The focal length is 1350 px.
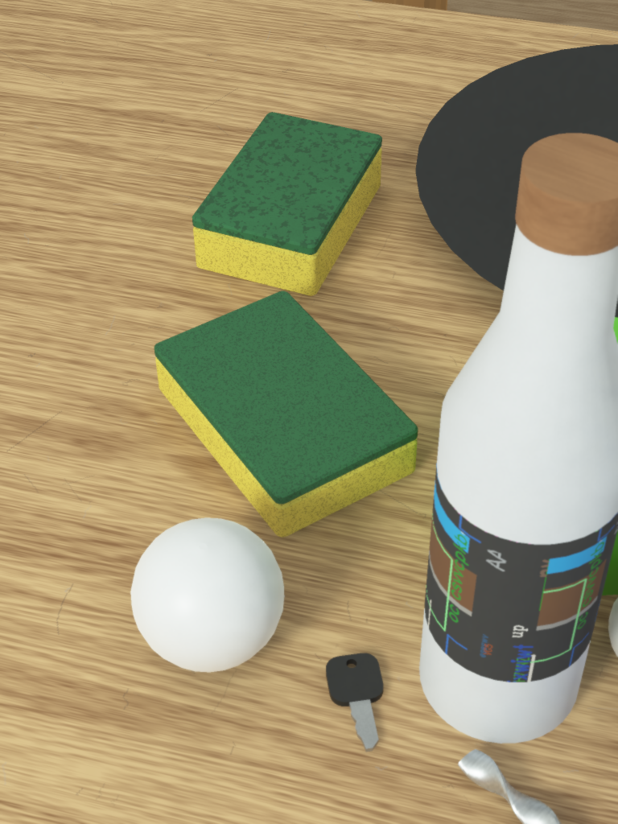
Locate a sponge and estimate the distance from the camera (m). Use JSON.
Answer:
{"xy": [286, 411], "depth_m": 0.567}

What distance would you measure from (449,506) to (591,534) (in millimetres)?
44

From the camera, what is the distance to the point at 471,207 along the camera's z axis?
690 mm

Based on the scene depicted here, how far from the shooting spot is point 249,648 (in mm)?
486

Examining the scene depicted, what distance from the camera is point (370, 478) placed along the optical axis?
56.1 cm

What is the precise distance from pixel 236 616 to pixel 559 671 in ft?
0.37

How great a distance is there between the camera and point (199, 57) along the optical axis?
32.09 inches

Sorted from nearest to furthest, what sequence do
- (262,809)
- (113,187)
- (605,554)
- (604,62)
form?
(605,554), (262,809), (113,187), (604,62)

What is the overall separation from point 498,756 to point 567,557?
4.26 inches

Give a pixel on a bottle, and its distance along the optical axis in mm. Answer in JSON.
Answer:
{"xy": [530, 463], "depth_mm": 385}

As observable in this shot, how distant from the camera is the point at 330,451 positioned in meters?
0.55

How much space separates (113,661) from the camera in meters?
0.51

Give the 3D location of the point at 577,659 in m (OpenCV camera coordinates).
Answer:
(0.093, 0.085, 0.464)

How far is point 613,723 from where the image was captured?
493mm

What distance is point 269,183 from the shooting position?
0.67m

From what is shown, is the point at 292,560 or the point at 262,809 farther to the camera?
the point at 292,560

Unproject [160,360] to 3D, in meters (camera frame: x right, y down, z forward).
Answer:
(-0.066, -0.023, 0.595)

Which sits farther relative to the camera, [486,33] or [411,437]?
[486,33]

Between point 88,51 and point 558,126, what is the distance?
0.29m
